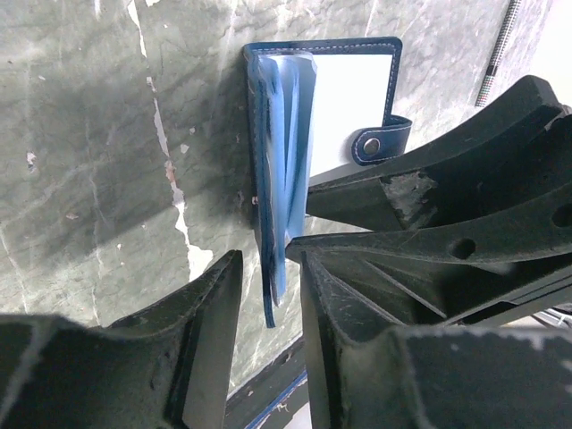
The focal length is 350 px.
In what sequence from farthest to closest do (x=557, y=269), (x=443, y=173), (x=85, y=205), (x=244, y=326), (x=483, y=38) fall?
(x=483, y=38) > (x=443, y=173) > (x=85, y=205) > (x=557, y=269) > (x=244, y=326)

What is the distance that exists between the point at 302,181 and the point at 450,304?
8.5 centimetres

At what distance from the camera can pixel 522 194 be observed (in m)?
0.144

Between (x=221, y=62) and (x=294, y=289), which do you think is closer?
(x=294, y=289)

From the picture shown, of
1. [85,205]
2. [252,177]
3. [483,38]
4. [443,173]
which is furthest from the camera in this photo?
[483,38]

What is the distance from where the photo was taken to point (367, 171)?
0.177m

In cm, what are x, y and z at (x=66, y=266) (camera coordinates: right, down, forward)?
(-8.9, 2.0, 14.1)

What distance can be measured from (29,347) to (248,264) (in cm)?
9.0

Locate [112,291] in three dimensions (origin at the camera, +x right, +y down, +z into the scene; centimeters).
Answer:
(-8.0, 3.5, 16.0)

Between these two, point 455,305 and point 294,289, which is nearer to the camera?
point 294,289

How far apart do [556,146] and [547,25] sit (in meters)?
0.530

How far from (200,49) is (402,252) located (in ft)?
0.389

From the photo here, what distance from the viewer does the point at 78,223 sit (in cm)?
13.8

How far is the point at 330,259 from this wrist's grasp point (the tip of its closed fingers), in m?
0.022

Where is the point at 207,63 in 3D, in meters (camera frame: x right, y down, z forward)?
(-0.034, -0.067, 0.152)

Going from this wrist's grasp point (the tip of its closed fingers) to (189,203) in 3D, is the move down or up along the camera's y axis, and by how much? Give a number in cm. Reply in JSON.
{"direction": "up", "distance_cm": 2.5}

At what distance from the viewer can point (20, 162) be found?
0.117 meters

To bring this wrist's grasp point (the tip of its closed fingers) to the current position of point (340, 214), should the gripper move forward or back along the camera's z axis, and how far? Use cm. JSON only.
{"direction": "forward", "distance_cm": 4.9}

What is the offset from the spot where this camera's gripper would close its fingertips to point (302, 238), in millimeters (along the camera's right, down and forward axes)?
(7, -9, 18)

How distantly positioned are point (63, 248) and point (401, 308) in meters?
0.153

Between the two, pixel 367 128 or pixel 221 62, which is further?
pixel 367 128

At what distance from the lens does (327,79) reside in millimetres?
167

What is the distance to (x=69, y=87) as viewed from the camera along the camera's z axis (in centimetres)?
11.9

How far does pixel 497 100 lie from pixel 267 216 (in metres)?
0.112

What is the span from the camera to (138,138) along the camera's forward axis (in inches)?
5.61

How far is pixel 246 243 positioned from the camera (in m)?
0.214

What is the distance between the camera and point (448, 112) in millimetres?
362
